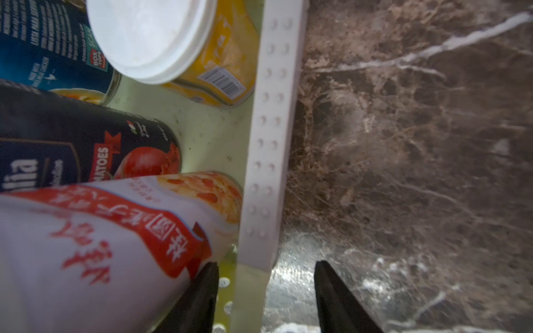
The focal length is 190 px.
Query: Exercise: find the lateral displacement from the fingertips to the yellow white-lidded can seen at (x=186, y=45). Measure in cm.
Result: Something like 3.3 cm to the left.
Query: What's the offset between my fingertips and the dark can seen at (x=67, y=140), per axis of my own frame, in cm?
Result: Go 9.3 cm to the left, 5.9 cm up and 2.0 cm forward.
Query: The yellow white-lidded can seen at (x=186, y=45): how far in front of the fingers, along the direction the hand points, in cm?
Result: Estimated 2.7 cm.
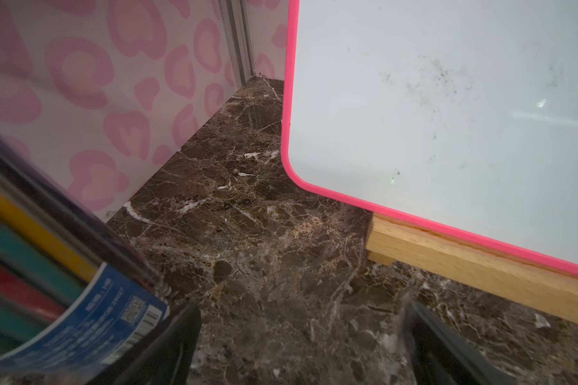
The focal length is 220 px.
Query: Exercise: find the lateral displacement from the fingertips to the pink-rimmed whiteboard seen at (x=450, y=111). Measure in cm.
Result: Something like 7.7 cm to the right.
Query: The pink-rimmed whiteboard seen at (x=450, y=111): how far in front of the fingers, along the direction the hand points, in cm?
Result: Estimated 5.4 cm.
